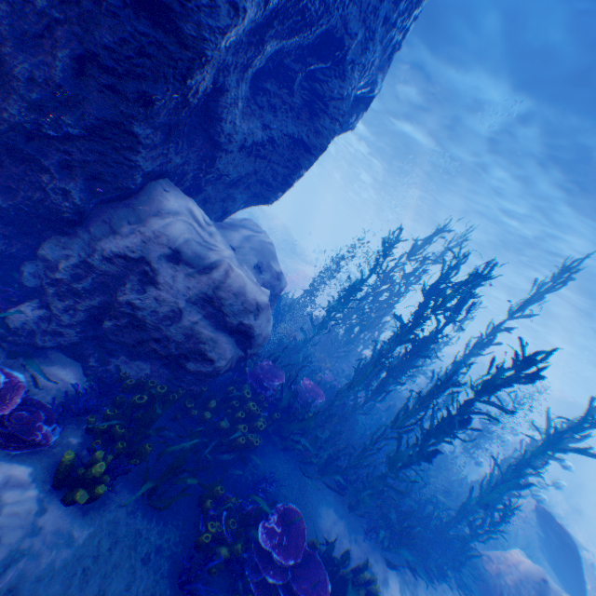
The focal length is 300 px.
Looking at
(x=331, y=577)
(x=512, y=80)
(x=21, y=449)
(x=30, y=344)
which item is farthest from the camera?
(x=512, y=80)

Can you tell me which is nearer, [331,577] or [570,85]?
[331,577]

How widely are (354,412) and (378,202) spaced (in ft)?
113

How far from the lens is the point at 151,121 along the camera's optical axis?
13.1 ft

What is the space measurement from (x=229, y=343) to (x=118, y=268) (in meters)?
2.15

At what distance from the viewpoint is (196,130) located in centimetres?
510

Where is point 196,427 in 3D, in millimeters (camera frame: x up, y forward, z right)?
(-2290, 5254, -1781)

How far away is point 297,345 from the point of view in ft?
32.1

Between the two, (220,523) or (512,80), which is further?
(512,80)

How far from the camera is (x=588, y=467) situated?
96.4ft

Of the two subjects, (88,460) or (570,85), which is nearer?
(88,460)

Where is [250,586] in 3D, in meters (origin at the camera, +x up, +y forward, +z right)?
(-4.25, 4.39, -0.69)

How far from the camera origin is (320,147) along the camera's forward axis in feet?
22.6

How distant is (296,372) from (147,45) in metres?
7.35

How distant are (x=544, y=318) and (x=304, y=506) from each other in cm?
3155

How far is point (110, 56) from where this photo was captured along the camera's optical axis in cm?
337

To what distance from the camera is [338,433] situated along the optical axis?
26.5 feet

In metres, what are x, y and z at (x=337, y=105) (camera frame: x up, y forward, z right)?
(4.11, 6.36, 0.85)

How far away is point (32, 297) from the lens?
500cm

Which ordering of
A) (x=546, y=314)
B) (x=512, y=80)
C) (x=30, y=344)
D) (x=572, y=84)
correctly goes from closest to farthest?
(x=30, y=344) → (x=572, y=84) → (x=512, y=80) → (x=546, y=314)

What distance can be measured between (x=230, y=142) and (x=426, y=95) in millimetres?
13290

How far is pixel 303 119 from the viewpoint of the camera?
648 cm

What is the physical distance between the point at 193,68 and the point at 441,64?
12860 mm
